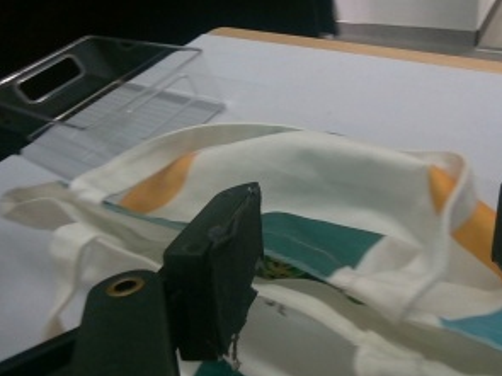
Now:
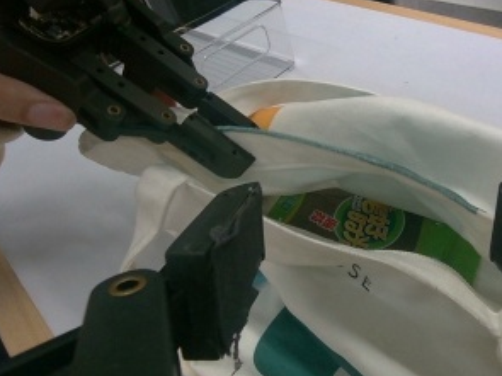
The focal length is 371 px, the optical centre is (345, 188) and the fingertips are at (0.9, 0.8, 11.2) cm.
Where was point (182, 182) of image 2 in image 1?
[91, 240]
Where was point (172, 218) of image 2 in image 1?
[85, 274]
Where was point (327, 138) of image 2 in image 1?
[242, 177]
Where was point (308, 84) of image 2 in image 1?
[223, 127]
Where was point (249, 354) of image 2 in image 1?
out of view
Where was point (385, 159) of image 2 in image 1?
[297, 190]
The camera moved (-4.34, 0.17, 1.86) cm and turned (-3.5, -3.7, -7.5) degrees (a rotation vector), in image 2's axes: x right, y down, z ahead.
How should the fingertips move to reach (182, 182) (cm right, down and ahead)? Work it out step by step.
Same point in image 1: (91, 240)
Lens distortion: small
Corrected for the turn = (91, 240) rotated by (3.5, 3.7, 7.5) degrees = (123, 185)
Parallax in x = 123 - 182 = -59 px
Pixels from centre = 123 - 345 = -222 px
Depth = (focal length * move right - pixels from centre * move ahead) / parallax = (371 * (-4.34) - (-222) * 1.86) / (-59) = (-1610.14 - (-412.92)) / (-59) = -1197.22 / (-59) = 20.3 cm
Right of the camera = (x - centre x) * depth / focal length = (182 - 345) * 20.3 / 371 = -8.9 cm
Down from the camera = (y - centre y) * depth / focal length = (182 - 188) * 20.3 / 371 = -0.3 cm
Offset = (right, down, depth) - fingertips = (-8.9, -0.3, 20.3) - (0.9, 0.8, 11.2) = (-9.8, -1.1, 9.1) cm
Between the fingers? no
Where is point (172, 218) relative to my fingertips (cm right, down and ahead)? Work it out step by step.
Same point in image 1: (85, 274)
Lens distortion: small
Corrected for the turn = (85, 274) rotated by (3.5, 3.7, 7.5) degrees = (114, 216)
Parallax in x = 114 - 172 = -58 px
Pixels from centre = 114 - 345 = -231 px
Depth = (focal length * move right - pixels from centre * move ahead) / parallax = (371 * (-4.34) - (-231) * 1.86) / (-58) = (-1610.14 - (-429.66)) / (-58) = -1180.48 / (-58) = 20.4 cm
Right of the camera = (x - centre x) * depth / focal length = (172 - 345) * 20.4 / 371 = -9.5 cm
Down from the camera = (y - centre y) * depth / focal length = (218 - 188) * 20.4 / 371 = 1.6 cm
Offset = (right, down, depth) - fingertips = (-9.5, 1.6, 20.4) - (0.9, 0.8, 11.2) = (-10.4, 0.8, 9.2) cm
Between the fingers? no
